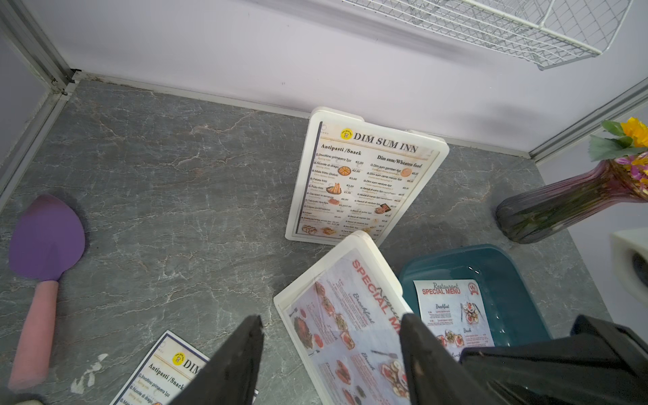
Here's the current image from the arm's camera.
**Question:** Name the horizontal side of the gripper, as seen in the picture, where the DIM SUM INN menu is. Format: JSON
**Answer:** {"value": "right"}

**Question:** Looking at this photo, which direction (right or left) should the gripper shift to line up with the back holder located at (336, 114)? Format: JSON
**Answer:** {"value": "right"}

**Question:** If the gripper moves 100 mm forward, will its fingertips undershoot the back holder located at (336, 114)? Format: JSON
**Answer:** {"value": true}

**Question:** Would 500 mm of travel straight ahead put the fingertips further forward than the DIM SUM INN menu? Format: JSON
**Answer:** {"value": true}

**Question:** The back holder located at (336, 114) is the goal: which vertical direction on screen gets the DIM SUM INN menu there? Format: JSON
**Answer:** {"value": "up"}

